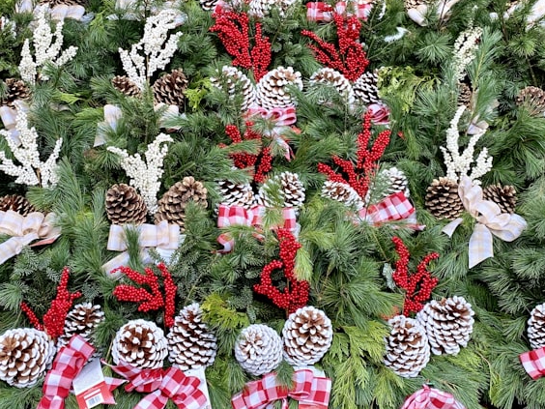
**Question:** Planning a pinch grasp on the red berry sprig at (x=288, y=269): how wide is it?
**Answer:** About 0.07 metres

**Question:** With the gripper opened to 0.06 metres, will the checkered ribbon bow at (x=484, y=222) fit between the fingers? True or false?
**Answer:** False

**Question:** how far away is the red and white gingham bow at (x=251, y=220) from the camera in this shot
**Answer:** About 1.24 metres

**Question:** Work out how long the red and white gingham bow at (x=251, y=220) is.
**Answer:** About 0.12 metres

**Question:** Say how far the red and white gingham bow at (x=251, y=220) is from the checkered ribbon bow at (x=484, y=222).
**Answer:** About 0.38 metres

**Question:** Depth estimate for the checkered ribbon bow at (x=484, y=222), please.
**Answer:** About 1.24 metres

